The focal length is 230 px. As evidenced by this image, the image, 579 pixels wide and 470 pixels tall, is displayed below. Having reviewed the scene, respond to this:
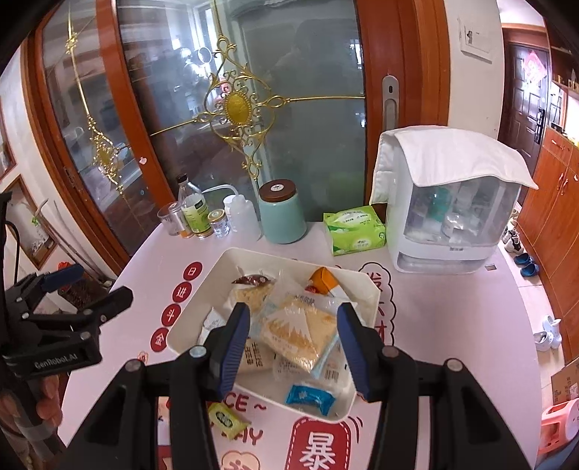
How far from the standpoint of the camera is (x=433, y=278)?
1.392 feet

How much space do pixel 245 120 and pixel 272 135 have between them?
3.08 inches

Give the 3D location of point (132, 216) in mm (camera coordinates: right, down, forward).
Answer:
(-725, -98, 871)

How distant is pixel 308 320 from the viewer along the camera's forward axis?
329 mm

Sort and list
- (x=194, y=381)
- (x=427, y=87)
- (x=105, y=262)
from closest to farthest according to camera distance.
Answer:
(x=194, y=381) < (x=427, y=87) < (x=105, y=262)

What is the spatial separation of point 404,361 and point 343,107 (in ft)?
1.66

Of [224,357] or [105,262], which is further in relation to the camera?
[105,262]

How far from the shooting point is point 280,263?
43.6 cm

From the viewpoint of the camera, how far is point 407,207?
0.34 m

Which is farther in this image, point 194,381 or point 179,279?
point 179,279

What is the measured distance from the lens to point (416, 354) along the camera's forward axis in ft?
1.03

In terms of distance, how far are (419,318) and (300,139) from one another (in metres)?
0.48

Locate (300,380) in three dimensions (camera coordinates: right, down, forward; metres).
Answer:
(0.017, 0.230, 0.308)

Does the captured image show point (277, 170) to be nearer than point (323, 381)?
No

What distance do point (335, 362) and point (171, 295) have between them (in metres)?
0.42

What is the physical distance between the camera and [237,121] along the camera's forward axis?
49.8 centimetres

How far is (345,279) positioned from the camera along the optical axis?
38.7cm

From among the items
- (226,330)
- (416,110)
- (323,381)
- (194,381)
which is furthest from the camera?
(416,110)

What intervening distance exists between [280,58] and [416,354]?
64.6cm

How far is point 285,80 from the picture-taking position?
419 millimetres

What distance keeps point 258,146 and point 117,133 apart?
56.4 cm

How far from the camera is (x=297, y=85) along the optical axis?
1.394 feet

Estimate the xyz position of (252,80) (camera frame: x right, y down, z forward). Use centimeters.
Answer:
(-8.5, -35.2, 42.7)
